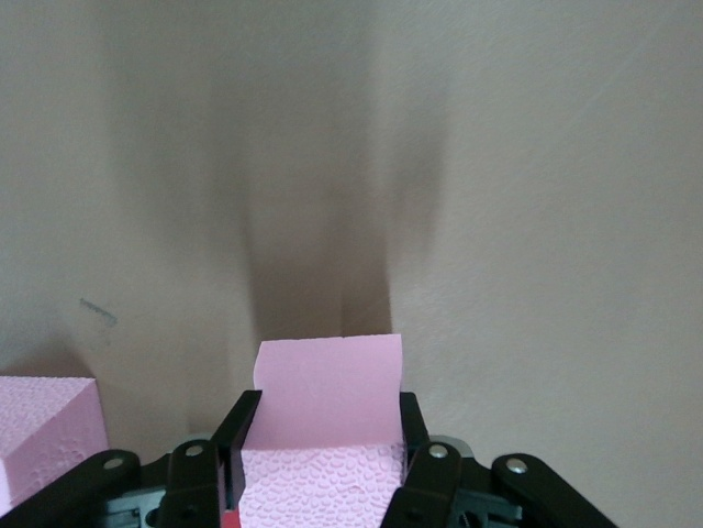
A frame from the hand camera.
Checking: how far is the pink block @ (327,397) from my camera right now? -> about 6.0 in
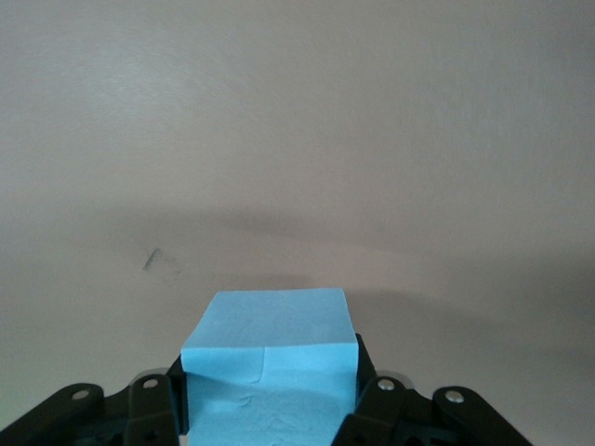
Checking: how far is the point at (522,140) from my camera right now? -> about 7.8 in
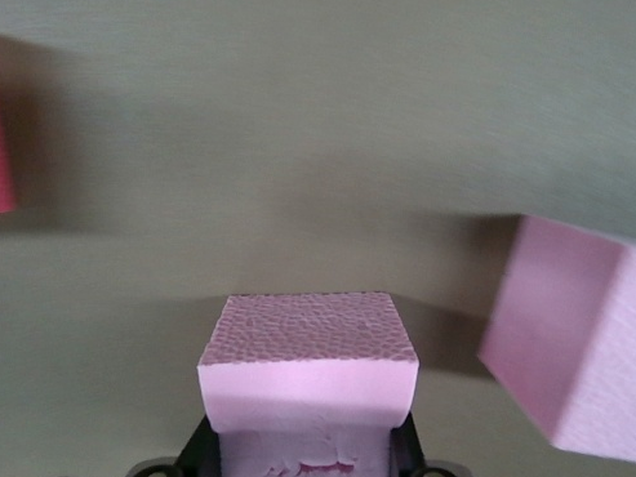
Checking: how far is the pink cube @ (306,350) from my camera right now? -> about 5.5 in
